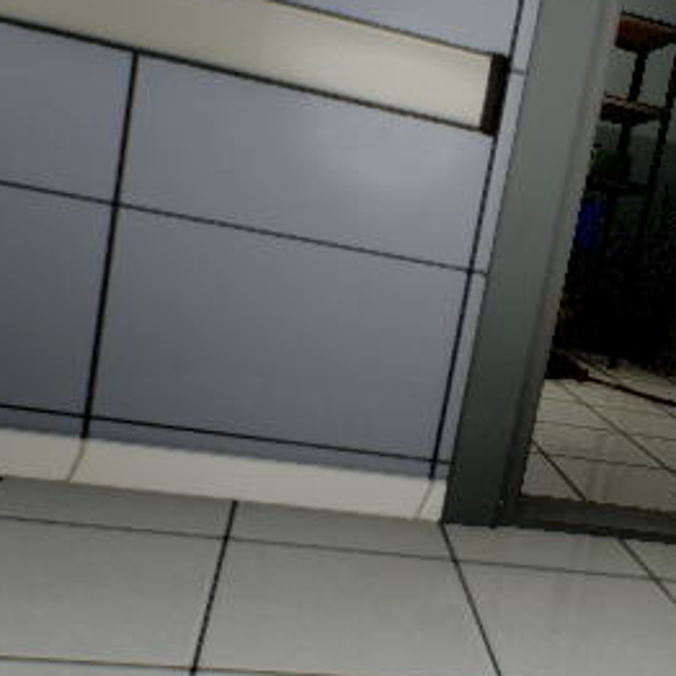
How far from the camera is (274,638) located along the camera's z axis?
4.78 feet

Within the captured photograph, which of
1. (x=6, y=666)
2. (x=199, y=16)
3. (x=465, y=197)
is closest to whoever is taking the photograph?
(x=6, y=666)

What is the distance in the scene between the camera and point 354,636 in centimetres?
149

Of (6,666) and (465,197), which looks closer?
(6,666)

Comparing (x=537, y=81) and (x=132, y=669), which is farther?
(x=537, y=81)

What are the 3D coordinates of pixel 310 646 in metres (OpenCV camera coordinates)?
(-0.03, 0.52, 1.44)

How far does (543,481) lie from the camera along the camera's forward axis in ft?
8.36

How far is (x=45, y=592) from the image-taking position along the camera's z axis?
1.54 meters

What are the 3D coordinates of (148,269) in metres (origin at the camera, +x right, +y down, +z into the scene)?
(-0.41, -0.16, 1.99)

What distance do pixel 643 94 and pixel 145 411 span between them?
15.7 ft

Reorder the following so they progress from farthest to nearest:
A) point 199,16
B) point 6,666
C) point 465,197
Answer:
point 465,197
point 199,16
point 6,666

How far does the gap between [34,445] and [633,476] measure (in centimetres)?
186

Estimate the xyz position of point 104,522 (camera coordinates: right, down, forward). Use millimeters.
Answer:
(-462, 383, 1850)

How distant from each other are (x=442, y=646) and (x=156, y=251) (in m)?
1.08

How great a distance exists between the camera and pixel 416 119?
76.6 inches

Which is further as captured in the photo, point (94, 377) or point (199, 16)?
point (94, 377)

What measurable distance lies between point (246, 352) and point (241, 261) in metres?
0.21

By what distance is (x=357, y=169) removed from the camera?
196 centimetres

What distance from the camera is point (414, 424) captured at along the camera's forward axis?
2.07 meters

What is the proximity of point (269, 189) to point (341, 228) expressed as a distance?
7.2 inches

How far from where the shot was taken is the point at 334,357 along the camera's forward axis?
6.69ft

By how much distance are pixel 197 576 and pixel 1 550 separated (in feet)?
1.15

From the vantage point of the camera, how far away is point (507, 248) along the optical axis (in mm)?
1969
